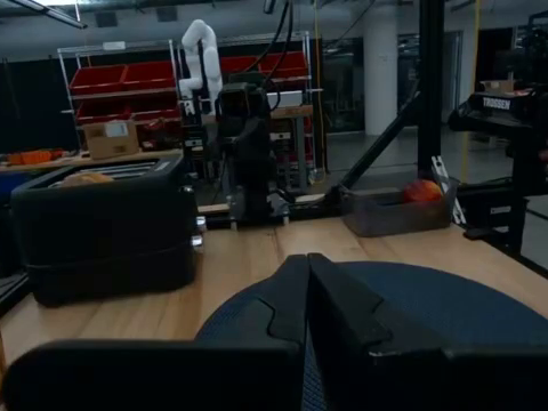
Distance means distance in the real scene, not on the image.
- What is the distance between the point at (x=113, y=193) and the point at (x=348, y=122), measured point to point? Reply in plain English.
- The direct distance between the point at (x=113, y=193) and the point at (x=348, y=122) works out to 488.7 cm.
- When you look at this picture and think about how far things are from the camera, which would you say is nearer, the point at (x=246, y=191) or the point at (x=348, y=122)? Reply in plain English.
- Of the point at (x=246, y=191) and the point at (x=348, y=122), the one in front from the camera's view is the point at (x=246, y=191).
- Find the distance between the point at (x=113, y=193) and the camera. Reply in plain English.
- From the viewpoint of this photo, the point at (x=113, y=193) is 49.3 cm away.
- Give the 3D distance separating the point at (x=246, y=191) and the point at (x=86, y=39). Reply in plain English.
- The straight-line distance between the point at (x=246, y=191) and the point at (x=86, y=39) is 504.8 cm.
